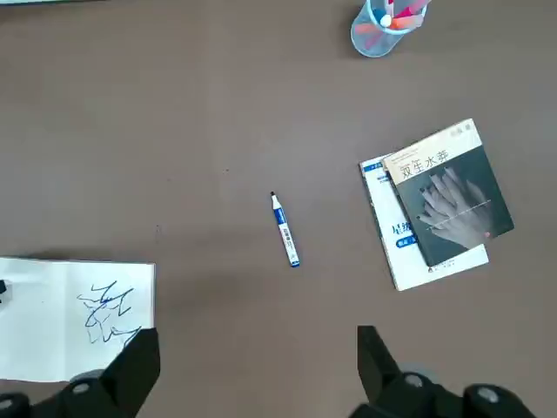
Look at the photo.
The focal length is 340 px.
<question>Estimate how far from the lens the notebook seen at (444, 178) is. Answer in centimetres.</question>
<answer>approx. 57.4 centimetres</answer>
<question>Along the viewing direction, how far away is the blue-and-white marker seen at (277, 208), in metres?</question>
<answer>approx. 0.581 metres</answer>
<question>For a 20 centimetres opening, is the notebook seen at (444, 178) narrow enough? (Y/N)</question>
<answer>Y</answer>
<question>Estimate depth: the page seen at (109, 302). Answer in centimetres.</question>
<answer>approx. 58.4 centimetres</answer>
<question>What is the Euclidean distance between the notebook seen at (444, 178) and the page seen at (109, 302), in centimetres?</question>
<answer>approx. 61.8 centimetres</answer>
